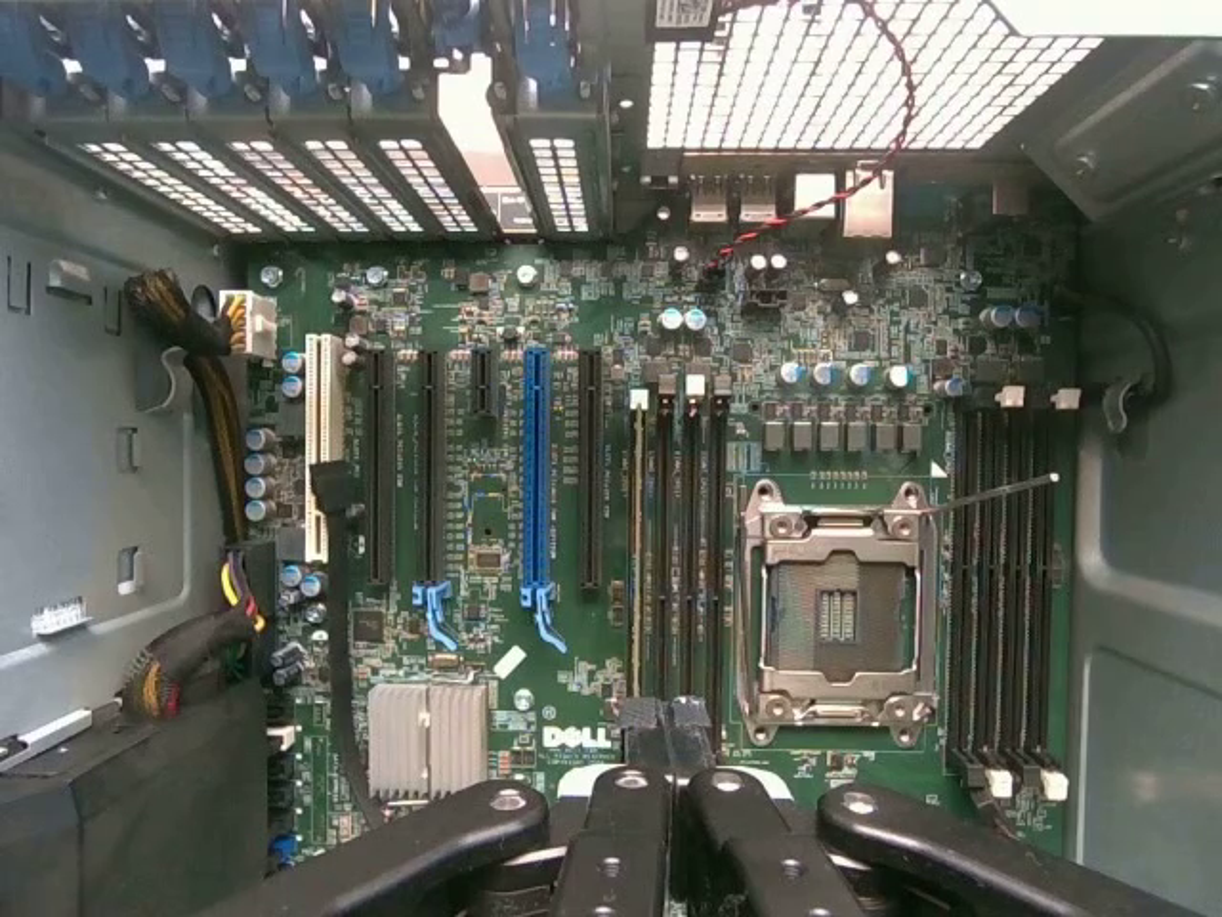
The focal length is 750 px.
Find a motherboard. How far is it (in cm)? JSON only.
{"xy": [655, 469], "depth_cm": 29.0}
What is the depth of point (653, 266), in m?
0.29
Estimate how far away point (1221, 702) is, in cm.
22.2
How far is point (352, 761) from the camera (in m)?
0.29
